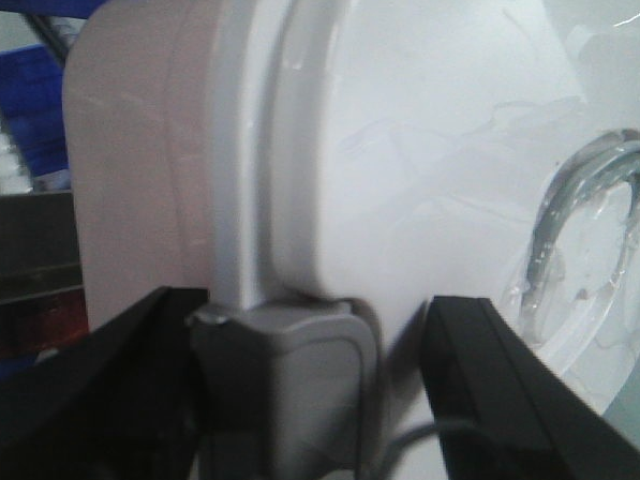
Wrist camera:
- Can you tell if the white bin located at (413, 143) is more than 18 cm away from the camera?
= No.
- Can you tell if the surface at (191, 78) is more than 7 cm away from the camera?
= Yes.
- Can you tell if the surface at (456, 229) is more than 5 cm away from the camera?
= Yes.
- Can you tell if the surface at (413, 133) is more than 7 cm away from the camera?
= Yes.
- Can you tell if the surface at (547, 54) is more than 10 cm away from the camera?
= Yes.
